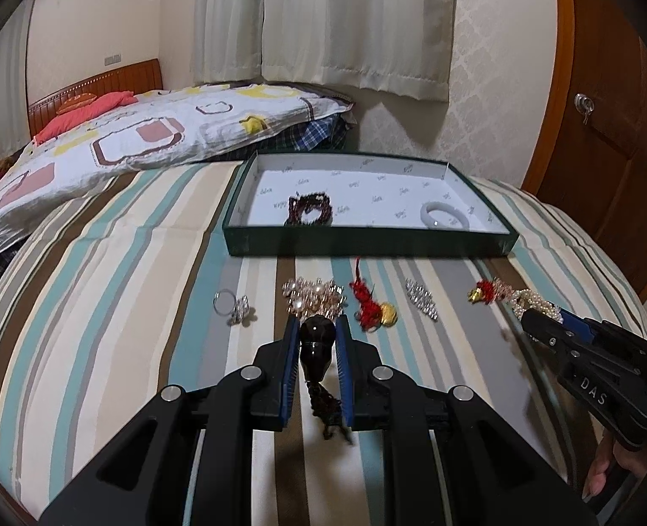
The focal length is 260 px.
Need depth of pixel (510, 310) from the camera. Use mm. Answer: 209
Need depth of pixel (506, 160) from the camera. Use mm. Answer: 672
Need depth of pixel (177, 155) from the camera. Use mm. Answer: 520
